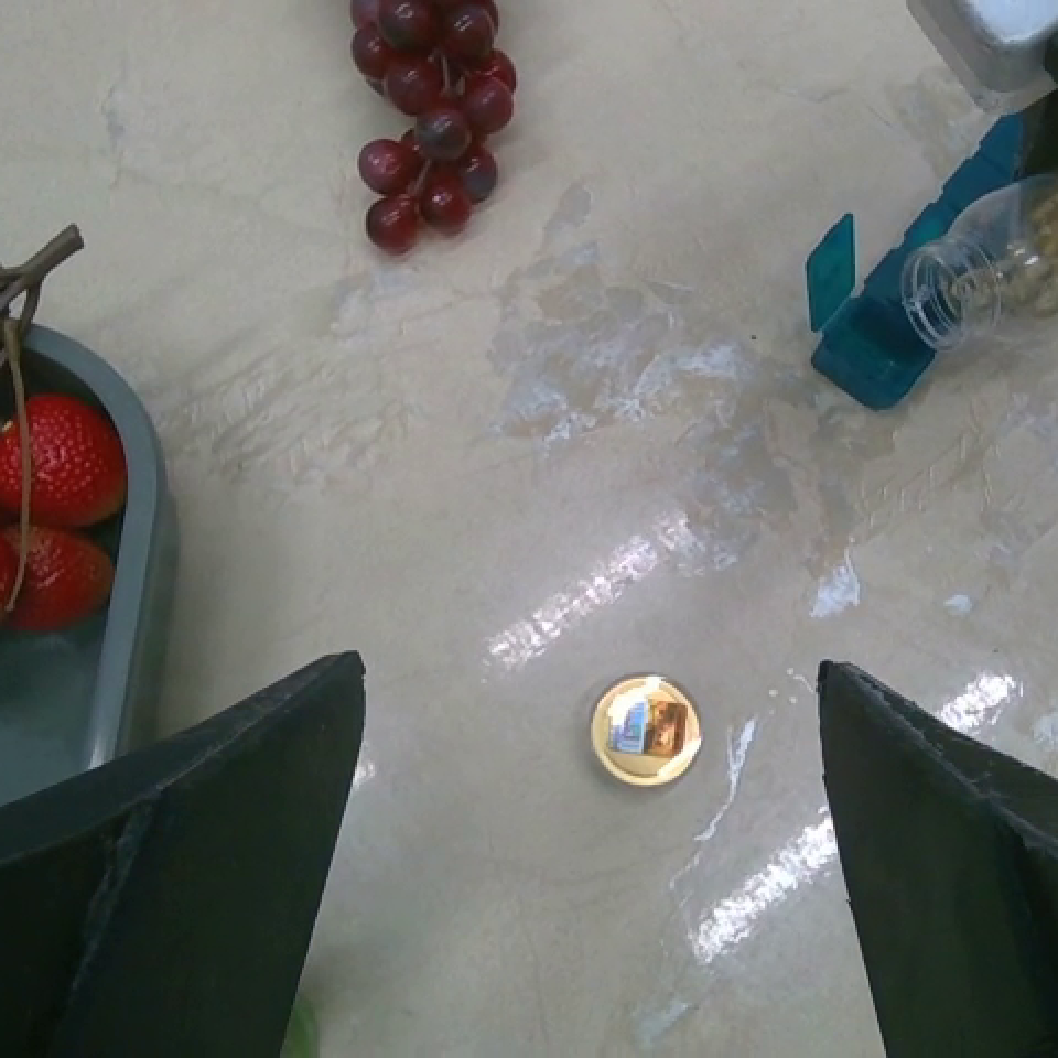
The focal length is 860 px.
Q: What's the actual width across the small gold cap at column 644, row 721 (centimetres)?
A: 3.7 centimetres
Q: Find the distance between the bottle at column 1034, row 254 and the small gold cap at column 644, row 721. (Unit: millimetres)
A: 197 millimetres
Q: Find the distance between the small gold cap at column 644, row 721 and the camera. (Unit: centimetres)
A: 29.2 centimetres
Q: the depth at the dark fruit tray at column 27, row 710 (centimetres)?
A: 28.4 centimetres
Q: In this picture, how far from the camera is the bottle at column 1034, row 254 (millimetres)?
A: 269 millimetres
